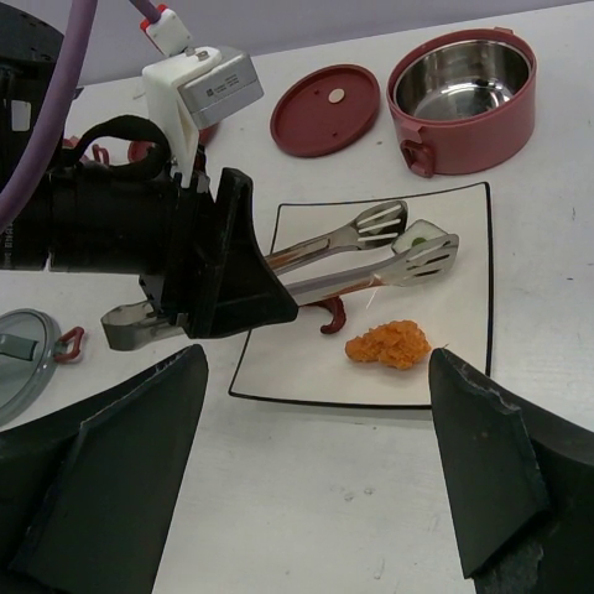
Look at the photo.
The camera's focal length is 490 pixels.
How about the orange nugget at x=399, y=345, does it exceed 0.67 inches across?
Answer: Yep
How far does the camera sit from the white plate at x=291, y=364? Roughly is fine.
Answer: Approx. 17 inches
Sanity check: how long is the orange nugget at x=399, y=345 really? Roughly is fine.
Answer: Approx. 2 inches
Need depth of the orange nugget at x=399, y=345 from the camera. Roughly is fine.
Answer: Approx. 14 inches
